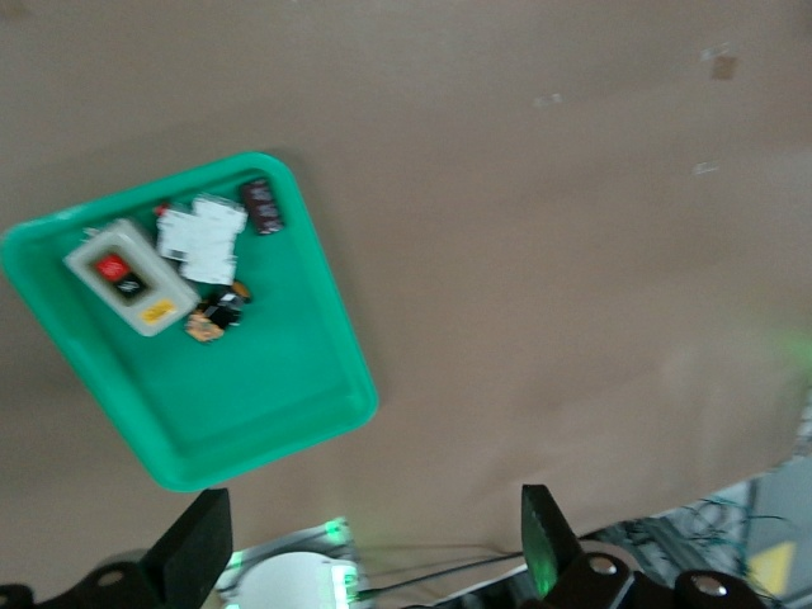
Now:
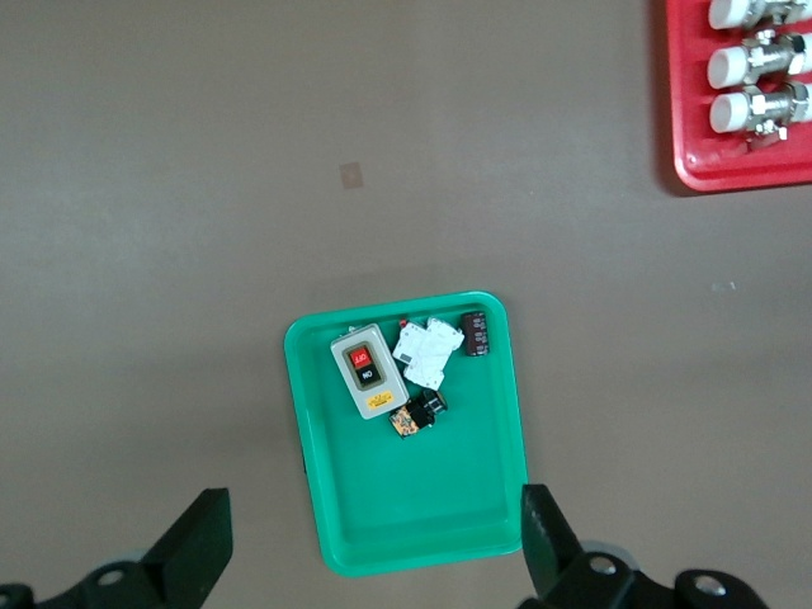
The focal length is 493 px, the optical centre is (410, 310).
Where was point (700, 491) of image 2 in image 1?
[539, 323]
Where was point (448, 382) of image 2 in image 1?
[246, 268]
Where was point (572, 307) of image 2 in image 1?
[377, 152]
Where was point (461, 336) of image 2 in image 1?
[241, 215]
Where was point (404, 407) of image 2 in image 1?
[197, 311]
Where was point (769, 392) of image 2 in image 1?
[598, 212]
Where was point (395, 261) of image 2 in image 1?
[128, 128]
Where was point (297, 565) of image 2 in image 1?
[136, 492]
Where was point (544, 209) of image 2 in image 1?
[317, 24]
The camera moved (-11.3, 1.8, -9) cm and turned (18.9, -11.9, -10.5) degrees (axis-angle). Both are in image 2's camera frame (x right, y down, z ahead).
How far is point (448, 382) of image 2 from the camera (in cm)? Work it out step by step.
Match in image 1: (246, 268)
Lens distortion: small
With the camera's turn undone = (246, 268) rotated by (-18.9, 11.9, 10.5) degrees = (347, 411)
Disparity in x = 347 − 448 = -101 px
Pixels from centre = 347 − 410 = -63 px
Depth = (focal length × move right − pixels from centre × move ahead) / disparity = (493 × (-11.3) − (-63) × (-9)) / (-101) = (-5570.9 − 567) / (-101) = -6137.9 / (-101) = 60.8 cm
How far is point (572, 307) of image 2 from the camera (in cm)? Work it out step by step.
Match in image 1: (377, 152)
Lens distortion: small
With the camera's turn undone = (377, 152) rotated by (-18.9, 11.9, 10.5) degrees = (493, 325)
Disparity in x = 493 − 572 = -79 px
Pixels from centre = 493 − 410 = 83 px
Depth = (focal length × move right − pixels from centre × move ahead) / disparity = (493 × (-11.3) − 83 × (-9)) / (-79) = (-5570.9 − (-747)) / (-79) = -4823.9 / (-79) = 61.1 cm
